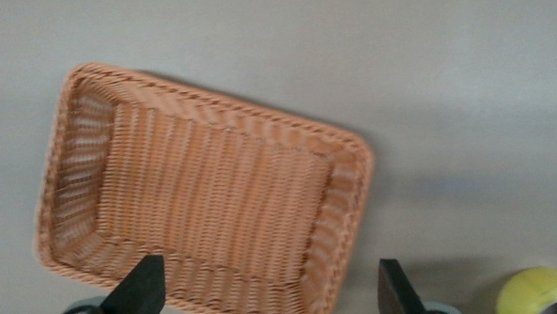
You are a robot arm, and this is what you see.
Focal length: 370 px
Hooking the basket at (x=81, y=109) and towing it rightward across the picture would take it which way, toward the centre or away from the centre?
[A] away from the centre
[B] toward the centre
B
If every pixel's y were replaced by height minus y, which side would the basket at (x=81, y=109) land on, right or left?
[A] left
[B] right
A
